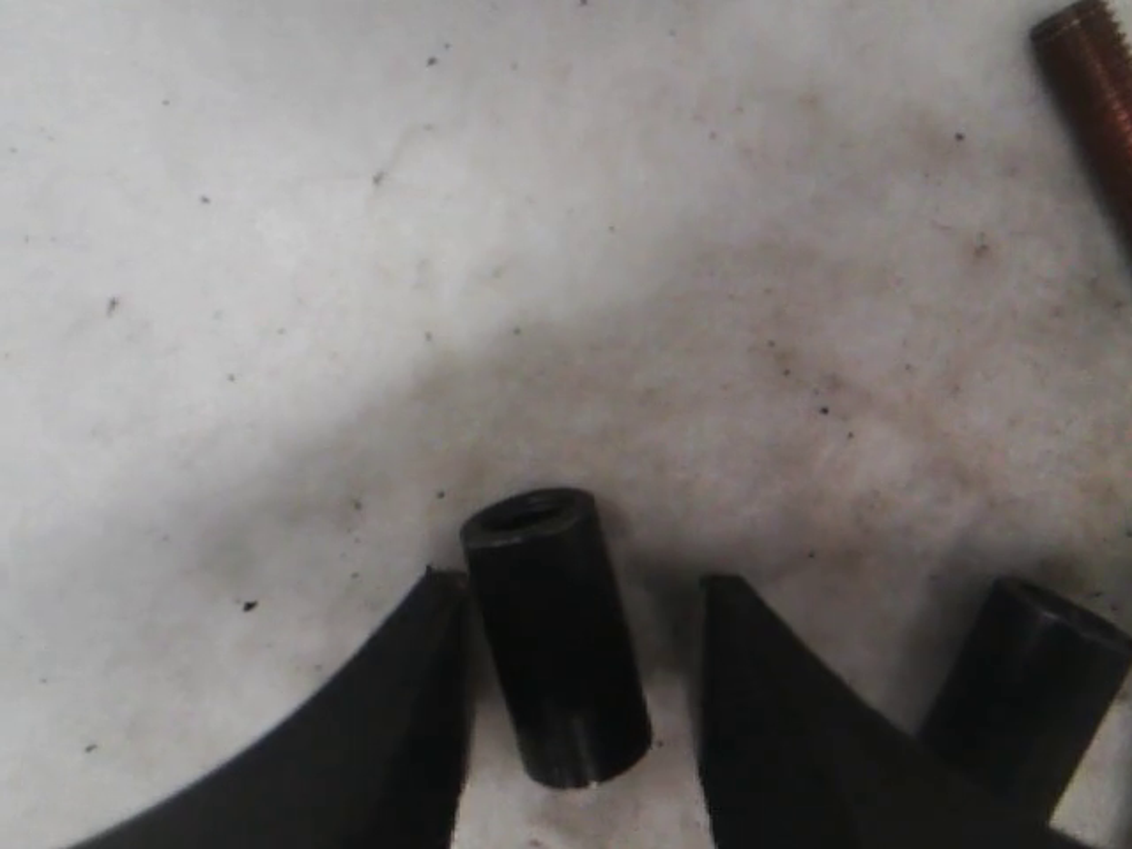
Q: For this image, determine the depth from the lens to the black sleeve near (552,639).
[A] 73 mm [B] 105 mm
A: B
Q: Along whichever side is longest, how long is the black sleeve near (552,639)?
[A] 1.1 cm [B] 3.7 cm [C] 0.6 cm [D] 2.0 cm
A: B
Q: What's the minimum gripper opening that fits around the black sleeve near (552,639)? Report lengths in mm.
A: 17 mm.
